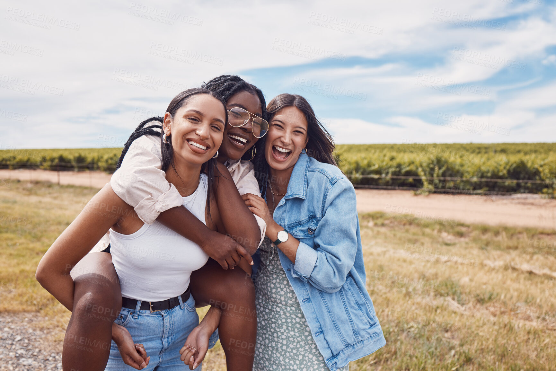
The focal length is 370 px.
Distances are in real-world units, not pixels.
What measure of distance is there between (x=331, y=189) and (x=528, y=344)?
379cm

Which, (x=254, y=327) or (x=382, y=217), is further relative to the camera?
(x=382, y=217)

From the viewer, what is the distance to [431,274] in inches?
260

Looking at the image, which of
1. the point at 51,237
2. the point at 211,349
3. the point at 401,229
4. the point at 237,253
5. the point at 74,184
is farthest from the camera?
the point at 74,184

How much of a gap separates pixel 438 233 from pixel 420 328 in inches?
278

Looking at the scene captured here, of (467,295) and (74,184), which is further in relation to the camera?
(74,184)

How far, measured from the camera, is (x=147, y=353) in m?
1.93

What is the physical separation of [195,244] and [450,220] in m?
11.9

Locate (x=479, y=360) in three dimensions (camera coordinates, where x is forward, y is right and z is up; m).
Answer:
(3.94, 2.17, -1.89)

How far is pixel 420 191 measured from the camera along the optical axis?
17.1m

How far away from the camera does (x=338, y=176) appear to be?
88.1 inches

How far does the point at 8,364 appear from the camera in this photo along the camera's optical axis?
3742 millimetres

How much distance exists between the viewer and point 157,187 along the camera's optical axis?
1796 mm

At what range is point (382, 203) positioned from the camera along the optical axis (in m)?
15.4

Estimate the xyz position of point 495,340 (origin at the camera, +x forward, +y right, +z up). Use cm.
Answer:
(429, 254, -182)

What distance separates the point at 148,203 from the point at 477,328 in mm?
4547

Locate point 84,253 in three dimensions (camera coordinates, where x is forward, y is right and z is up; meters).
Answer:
(1.73, -0.91, -0.32)

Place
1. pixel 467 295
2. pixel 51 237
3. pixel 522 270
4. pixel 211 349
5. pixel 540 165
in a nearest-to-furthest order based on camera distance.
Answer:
pixel 211 349
pixel 467 295
pixel 522 270
pixel 51 237
pixel 540 165

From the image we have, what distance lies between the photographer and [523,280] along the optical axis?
6.67m

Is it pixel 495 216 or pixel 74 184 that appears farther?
pixel 74 184

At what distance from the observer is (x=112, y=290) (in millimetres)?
1771

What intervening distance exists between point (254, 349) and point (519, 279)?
6.62 meters

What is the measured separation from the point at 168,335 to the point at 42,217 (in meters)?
10.9
